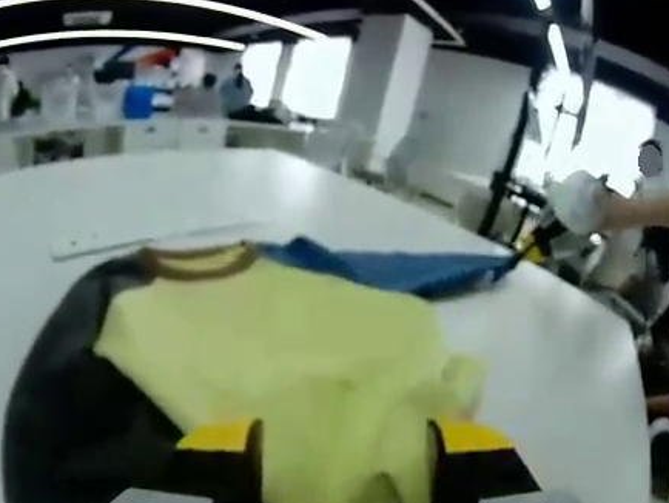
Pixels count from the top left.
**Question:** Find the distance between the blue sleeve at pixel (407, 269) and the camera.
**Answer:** about 41 centimeters

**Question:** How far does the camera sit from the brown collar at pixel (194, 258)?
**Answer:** about 32 centimeters

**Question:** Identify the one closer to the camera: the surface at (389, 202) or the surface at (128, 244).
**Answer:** the surface at (128, 244)

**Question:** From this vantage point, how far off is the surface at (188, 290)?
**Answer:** about 26 centimeters

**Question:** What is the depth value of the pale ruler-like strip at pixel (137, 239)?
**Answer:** about 33 centimeters

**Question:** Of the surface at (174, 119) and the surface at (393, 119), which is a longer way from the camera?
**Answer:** the surface at (393, 119)

